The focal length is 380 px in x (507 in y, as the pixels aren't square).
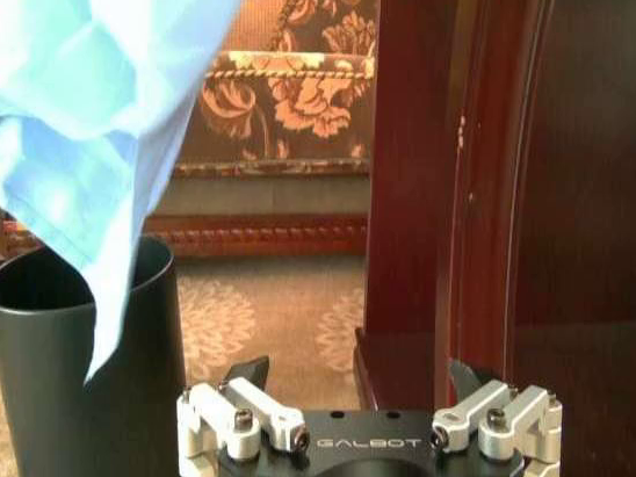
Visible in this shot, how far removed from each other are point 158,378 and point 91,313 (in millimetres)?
116

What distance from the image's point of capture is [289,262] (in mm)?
1195

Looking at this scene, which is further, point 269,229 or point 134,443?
point 269,229

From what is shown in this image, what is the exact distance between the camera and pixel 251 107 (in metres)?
0.914

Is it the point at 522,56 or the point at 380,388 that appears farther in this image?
the point at 380,388

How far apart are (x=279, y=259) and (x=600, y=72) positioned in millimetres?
895

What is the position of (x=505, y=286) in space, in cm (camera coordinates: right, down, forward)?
(17.7, 3.4, 34.5)

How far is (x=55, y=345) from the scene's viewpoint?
43.9 cm

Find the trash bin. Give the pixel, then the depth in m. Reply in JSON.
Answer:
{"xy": [78, 389], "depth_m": 0.456}

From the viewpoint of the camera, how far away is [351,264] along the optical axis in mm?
1166

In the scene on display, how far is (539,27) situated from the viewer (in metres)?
0.308

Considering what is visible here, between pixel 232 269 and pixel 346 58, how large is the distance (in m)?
0.570

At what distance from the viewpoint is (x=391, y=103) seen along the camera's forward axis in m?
0.639

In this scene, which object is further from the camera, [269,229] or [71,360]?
[269,229]

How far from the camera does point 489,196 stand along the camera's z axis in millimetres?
338

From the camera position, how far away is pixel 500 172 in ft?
1.092

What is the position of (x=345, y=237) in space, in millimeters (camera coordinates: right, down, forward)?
(79, -2, 1068)

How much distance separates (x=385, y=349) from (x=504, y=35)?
19.16 inches
